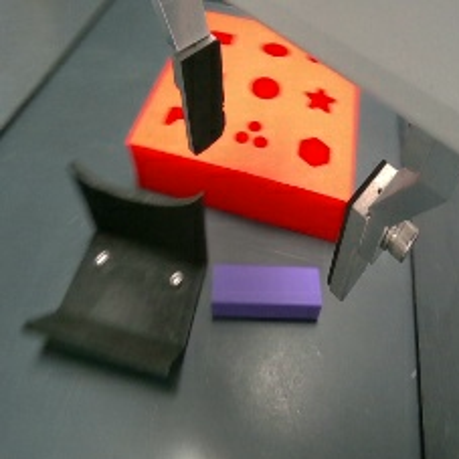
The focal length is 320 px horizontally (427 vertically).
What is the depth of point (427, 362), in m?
0.273
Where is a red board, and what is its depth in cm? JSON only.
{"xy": [284, 156], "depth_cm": 32.2}
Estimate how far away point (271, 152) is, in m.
0.324
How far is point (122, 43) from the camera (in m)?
0.492
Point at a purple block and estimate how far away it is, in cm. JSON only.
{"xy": [237, 290], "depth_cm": 28.6}
